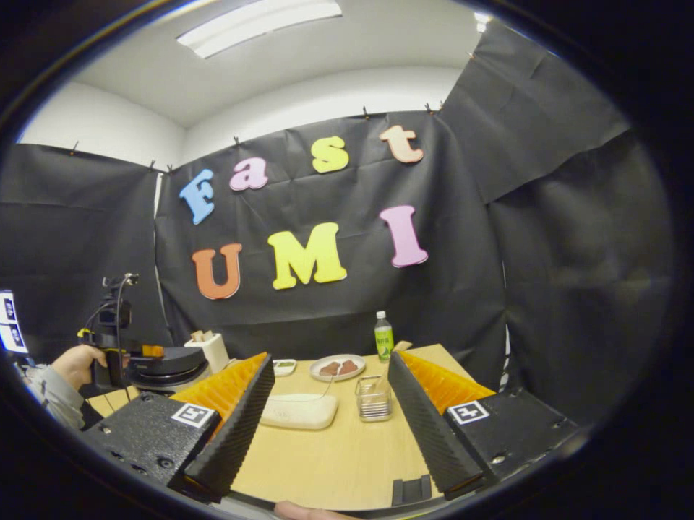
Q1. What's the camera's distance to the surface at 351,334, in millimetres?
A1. 1017 millimetres

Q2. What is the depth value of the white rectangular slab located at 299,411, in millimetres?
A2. 404 millimetres

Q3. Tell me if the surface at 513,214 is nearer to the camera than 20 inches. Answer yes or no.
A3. no

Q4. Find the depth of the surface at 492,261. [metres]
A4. 0.964 metres

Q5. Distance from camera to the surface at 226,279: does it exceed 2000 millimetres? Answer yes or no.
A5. no

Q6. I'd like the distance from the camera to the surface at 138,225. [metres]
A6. 0.949 metres

